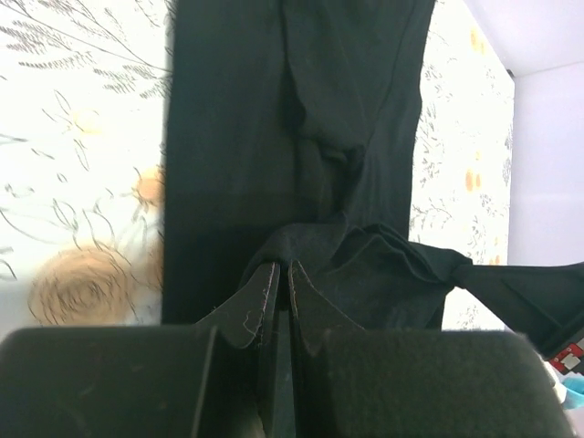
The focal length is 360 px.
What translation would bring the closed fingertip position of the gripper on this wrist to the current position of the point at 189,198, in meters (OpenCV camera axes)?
(-0.046, -0.030, 0.027)

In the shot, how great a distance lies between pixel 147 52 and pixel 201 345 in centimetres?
16.3

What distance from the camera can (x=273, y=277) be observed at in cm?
12.2

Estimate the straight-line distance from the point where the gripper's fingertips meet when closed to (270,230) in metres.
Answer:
0.064

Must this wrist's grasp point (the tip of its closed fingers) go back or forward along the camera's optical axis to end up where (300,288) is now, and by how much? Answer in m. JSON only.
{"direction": "back", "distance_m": 0.043}

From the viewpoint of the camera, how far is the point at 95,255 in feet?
0.489

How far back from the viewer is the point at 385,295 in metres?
0.285

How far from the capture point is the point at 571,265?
250 millimetres

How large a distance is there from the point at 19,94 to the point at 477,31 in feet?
1.925

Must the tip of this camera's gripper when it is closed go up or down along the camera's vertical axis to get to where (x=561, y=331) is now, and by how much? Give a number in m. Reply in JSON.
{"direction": "down", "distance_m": 0.057}

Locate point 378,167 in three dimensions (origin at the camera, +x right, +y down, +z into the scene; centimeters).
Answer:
(7.6, -4.5, 29.1)

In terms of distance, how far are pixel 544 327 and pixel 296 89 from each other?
23.9 cm

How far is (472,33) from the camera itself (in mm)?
497

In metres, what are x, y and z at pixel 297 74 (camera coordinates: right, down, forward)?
(0.008, -0.090, 0.217)

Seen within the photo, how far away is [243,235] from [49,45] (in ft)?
0.390

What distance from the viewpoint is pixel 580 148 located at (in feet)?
2.055

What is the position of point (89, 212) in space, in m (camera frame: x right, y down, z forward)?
(-0.081, -0.004, 0.147)

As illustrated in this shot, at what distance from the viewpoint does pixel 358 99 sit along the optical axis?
0.258 metres

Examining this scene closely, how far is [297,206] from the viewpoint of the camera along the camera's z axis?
0.228 meters

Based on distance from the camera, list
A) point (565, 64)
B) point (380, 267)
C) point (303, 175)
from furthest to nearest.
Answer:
point (565, 64), point (380, 267), point (303, 175)

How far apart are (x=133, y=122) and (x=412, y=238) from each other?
29.4cm

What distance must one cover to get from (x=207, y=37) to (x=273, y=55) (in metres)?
0.043

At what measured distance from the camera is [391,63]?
0.987ft

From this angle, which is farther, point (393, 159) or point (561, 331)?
point (393, 159)

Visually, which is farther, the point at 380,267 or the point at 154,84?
the point at 380,267

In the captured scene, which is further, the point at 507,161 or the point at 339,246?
the point at 507,161

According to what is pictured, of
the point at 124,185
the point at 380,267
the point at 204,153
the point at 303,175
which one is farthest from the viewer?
the point at 380,267
